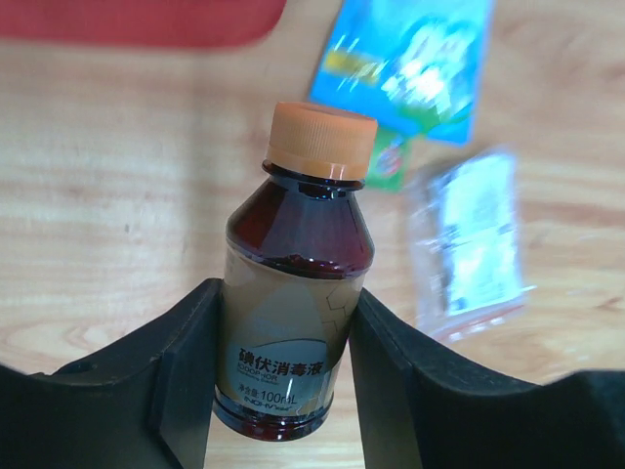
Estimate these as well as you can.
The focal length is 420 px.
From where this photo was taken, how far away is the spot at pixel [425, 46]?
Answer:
approximately 23.6 cm
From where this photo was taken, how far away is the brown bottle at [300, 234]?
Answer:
approximately 10.5 cm
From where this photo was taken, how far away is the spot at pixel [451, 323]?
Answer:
approximately 29.1 cm
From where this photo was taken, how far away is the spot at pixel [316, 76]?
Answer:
approximately 24.1 cm
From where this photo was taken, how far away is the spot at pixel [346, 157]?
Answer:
approximately 10.4 cm
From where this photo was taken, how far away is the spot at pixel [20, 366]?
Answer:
approximately 22.6 cm
